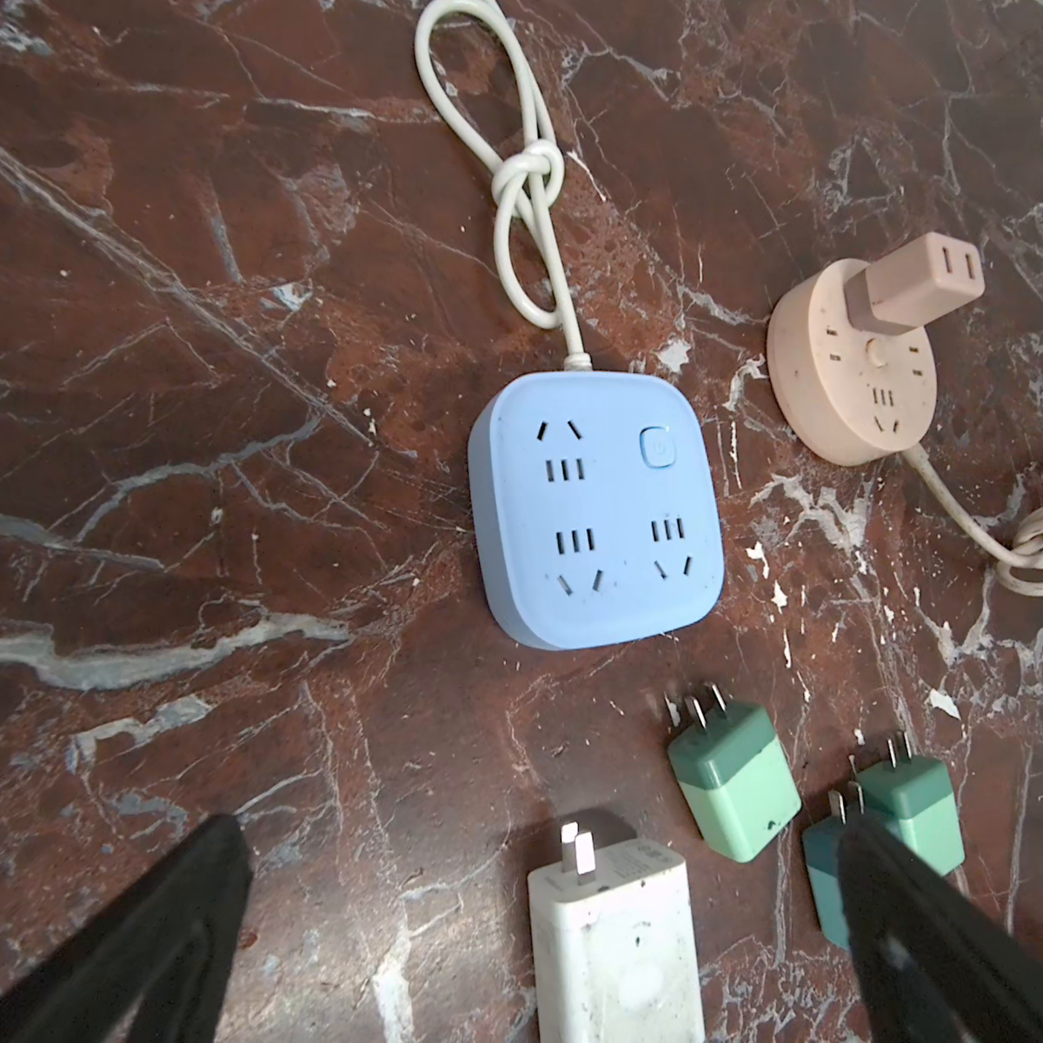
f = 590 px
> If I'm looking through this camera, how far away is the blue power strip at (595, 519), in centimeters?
around 21.9 cm
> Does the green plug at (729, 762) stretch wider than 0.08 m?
no
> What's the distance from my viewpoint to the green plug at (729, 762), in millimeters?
around 231 mm
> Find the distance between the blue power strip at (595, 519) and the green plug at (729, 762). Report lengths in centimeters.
around 10.6 cm
